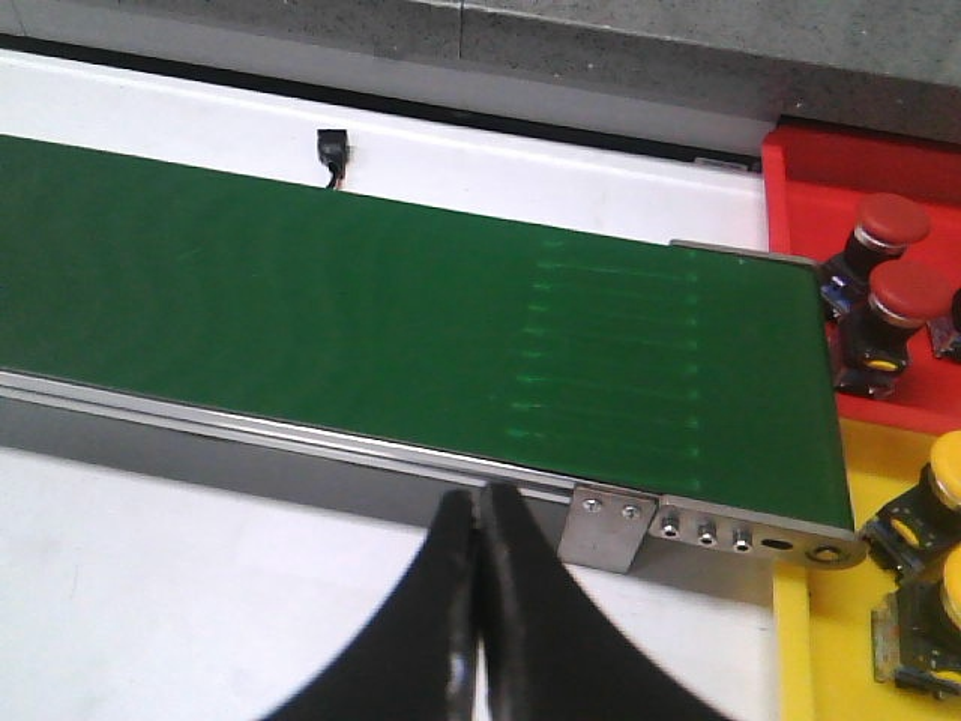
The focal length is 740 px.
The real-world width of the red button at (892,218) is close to 36 mm.
